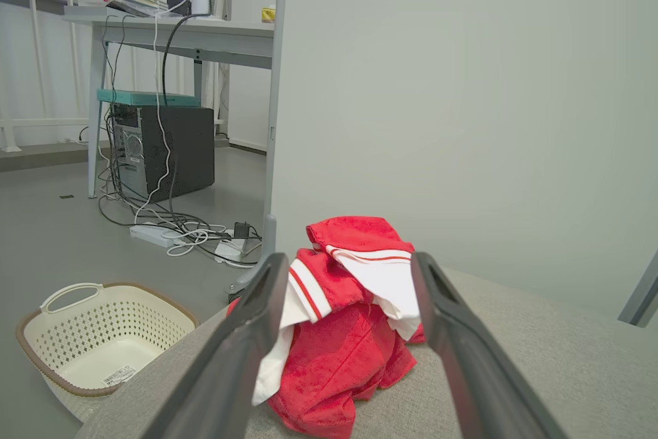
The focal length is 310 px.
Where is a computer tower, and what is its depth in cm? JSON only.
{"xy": [139, 149], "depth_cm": 151.4}
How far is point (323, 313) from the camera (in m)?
0.224
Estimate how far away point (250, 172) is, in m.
2.492
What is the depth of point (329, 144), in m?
0.850
